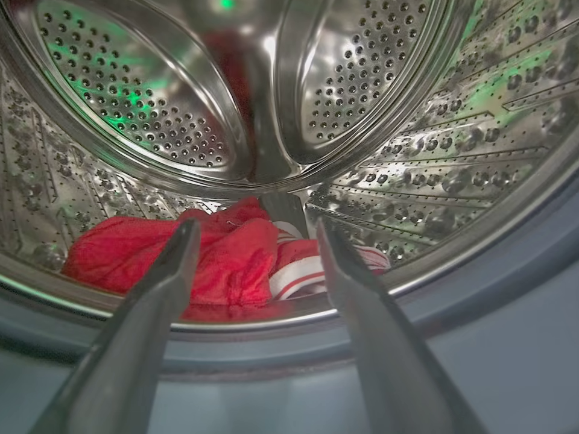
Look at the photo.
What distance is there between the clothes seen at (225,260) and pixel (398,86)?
I'd say 0.334 m.
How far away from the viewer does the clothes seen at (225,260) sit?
0.203 m.
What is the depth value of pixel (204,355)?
The depth is 0.164 m.
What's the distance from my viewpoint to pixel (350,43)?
It's 0.365 m away.
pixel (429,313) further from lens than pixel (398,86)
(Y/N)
N
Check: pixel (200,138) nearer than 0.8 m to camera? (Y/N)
Y
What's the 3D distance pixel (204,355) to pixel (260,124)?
The distance is about 0.322 m.
